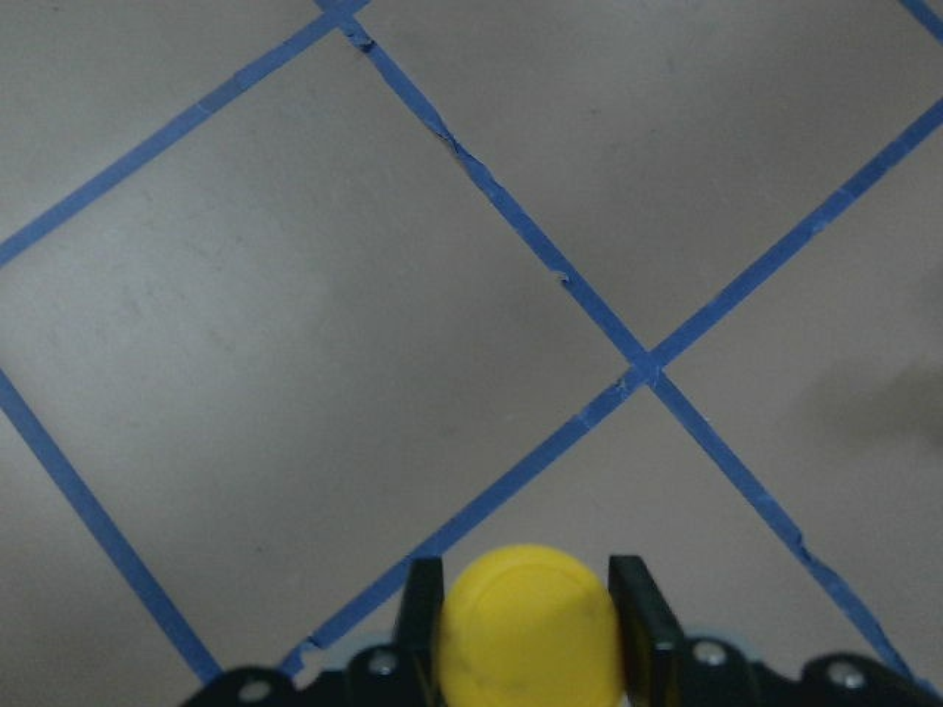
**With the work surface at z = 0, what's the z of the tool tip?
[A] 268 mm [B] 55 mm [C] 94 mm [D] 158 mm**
D

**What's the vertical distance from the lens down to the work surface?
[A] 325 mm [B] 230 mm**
A

